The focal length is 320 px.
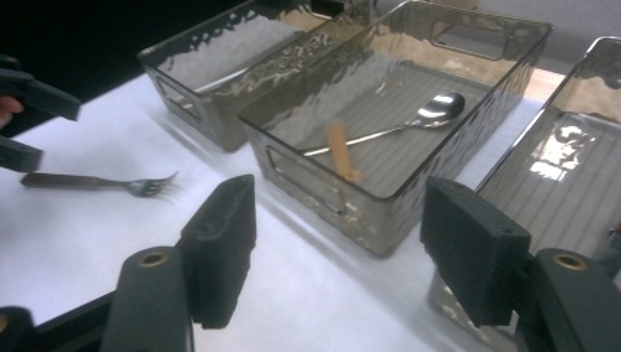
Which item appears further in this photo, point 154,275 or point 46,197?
point 46,197

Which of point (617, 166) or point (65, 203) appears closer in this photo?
point (617, 166)

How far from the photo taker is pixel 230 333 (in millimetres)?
222

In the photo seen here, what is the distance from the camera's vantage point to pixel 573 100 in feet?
1.01

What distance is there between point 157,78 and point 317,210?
0.25 m

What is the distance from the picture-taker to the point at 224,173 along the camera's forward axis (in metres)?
0.33

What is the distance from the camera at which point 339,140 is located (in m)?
0.32

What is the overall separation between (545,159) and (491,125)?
56mm

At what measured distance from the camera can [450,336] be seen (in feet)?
0.66

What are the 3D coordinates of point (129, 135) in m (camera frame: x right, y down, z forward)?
(-0.227, -0.053, 0.399)

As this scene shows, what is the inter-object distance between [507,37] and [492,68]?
0.118 ft

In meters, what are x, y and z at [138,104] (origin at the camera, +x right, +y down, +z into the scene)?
(-0.241, -0.102, 0.446)

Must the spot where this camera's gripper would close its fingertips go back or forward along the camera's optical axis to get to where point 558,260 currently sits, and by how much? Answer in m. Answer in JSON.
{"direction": "back", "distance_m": 0.048}

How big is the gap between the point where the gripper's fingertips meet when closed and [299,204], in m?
0.18

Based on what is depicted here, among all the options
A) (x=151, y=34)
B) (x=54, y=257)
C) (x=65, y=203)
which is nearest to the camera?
(x=54, y=257)

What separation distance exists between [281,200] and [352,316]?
0.12 meters

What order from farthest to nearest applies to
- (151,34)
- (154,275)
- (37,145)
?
(151,34)
(37,145)
(154,275)

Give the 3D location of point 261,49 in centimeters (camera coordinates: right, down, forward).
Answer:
(-7.5, -19.9, 49.4)

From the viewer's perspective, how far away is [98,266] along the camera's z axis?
275 millimetres

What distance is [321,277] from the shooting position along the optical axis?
0.787 ft

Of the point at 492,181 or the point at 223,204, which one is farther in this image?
the point at 492,181

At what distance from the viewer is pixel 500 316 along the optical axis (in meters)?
0.07

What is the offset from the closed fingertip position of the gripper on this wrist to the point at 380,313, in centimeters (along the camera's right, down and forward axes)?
(4.0, 8.5, 10.5)

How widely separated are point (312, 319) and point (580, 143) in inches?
11.27

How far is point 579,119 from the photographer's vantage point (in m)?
0.31

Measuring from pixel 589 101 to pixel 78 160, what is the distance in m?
0.55

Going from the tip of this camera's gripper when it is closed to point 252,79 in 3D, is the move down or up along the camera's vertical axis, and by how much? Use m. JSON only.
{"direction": "up", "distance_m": 0.107}
